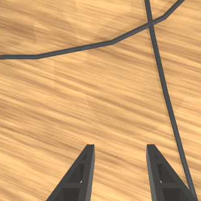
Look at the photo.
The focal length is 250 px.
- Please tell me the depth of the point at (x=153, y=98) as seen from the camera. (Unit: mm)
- about 169mm
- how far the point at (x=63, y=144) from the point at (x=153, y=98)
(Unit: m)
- about 0.072m
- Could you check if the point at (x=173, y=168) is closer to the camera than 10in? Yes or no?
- yes
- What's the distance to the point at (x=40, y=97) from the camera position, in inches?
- about 7.3in
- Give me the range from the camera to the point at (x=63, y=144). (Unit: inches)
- about 7.1in
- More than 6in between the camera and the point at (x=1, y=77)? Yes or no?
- yes
